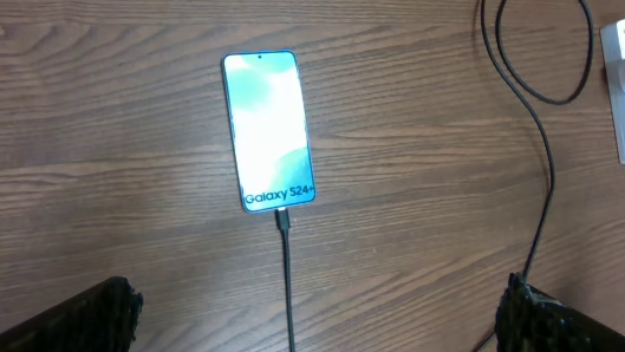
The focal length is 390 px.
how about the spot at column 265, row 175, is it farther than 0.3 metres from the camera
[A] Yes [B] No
[A] Yes
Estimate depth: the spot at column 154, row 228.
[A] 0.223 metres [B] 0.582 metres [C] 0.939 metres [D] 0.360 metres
[D] 0.360 metres
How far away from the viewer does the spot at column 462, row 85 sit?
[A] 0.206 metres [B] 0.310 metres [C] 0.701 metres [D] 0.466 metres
[D] 0.466 metres
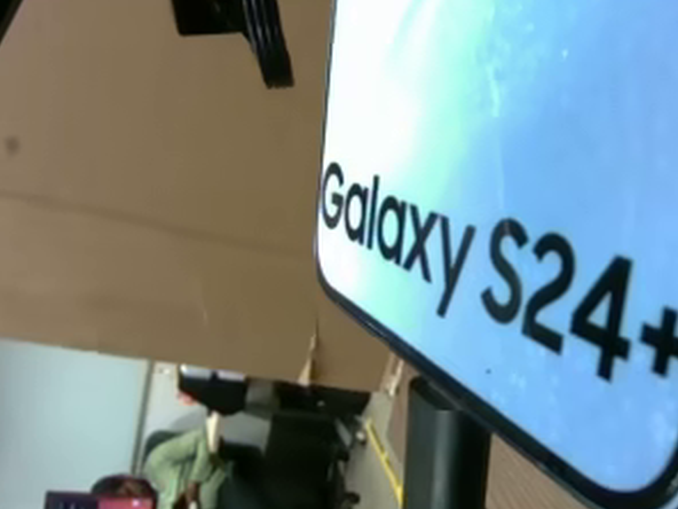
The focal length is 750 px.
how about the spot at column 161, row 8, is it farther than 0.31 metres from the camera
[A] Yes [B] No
[A] Yes
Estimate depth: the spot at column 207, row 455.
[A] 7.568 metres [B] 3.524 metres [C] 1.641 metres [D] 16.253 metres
[B] 3.524 metres
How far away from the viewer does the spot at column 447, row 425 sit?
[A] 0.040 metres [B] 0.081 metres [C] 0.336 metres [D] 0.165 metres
[B] 0.081 metres
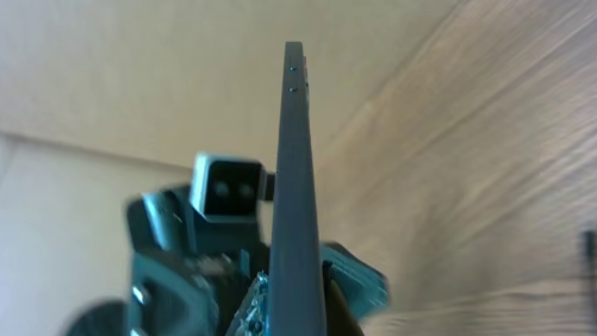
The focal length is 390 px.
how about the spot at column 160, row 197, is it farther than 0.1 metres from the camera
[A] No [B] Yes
[B] Yes
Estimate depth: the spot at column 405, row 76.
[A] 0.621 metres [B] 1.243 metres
[A] 0.621 metres
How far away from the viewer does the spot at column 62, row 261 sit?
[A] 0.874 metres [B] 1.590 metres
[A] 0.874 metres
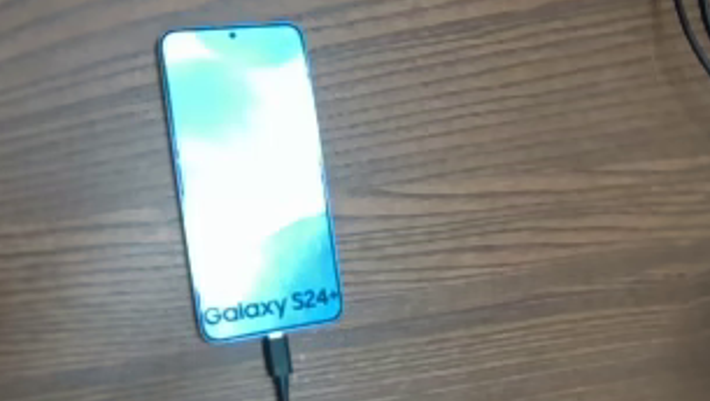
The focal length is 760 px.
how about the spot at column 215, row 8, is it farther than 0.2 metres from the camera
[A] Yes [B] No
[A] Yes
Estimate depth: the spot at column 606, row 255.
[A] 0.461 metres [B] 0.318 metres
[A] 0.461 metres
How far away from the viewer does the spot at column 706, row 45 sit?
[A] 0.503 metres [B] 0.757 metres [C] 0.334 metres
[A] 0.503 metres
